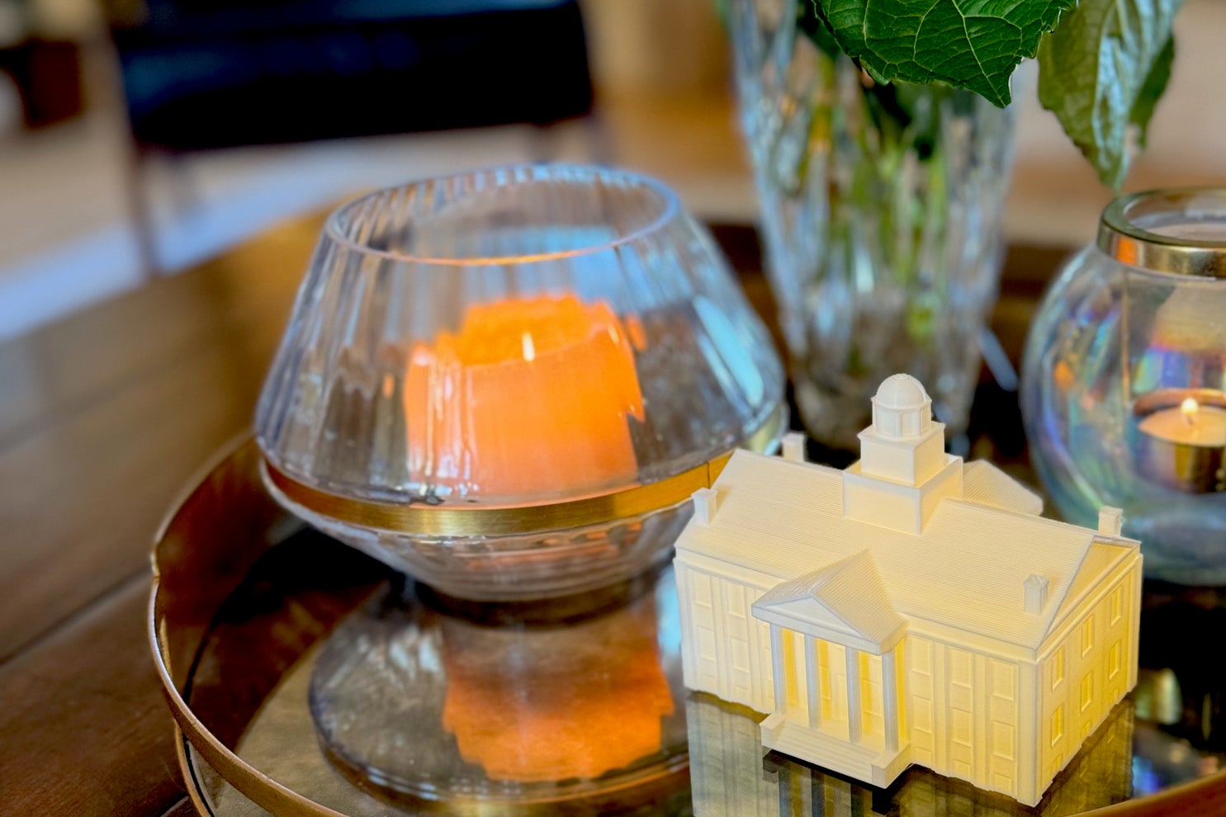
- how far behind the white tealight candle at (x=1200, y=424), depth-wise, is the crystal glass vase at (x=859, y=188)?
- About 13 cm.
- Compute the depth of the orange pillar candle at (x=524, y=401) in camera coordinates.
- About 77 cm.
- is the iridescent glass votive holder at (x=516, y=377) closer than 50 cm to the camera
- No.
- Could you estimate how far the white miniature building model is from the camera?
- About 68 cm.
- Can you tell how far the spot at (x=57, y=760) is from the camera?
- About 75 cm.
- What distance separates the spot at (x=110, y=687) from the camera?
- About 79 cm.
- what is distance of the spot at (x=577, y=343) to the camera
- About 77 cm.
